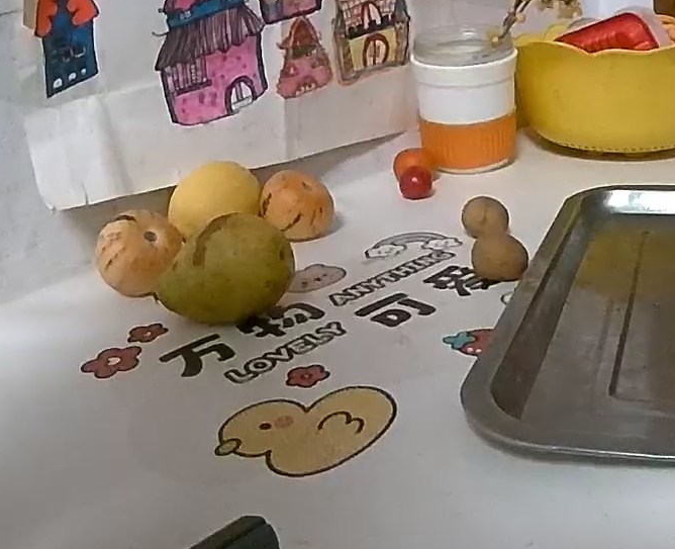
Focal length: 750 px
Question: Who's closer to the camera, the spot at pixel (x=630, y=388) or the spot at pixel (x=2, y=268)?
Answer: The spot at pixel (x=630, y=388).

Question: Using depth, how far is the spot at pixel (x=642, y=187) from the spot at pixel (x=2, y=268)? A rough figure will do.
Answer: Roughly 427 mm.

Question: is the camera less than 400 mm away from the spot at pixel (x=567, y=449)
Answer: Yes.

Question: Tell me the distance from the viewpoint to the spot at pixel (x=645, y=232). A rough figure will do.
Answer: Roughly 441 mm.

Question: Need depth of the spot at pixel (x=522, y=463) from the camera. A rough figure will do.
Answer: Roughly 250 mm.

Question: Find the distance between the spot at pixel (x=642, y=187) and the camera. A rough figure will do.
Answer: Roughly 481 mm.

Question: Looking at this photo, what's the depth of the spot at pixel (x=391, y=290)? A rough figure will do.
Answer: Roughly 405 mm.

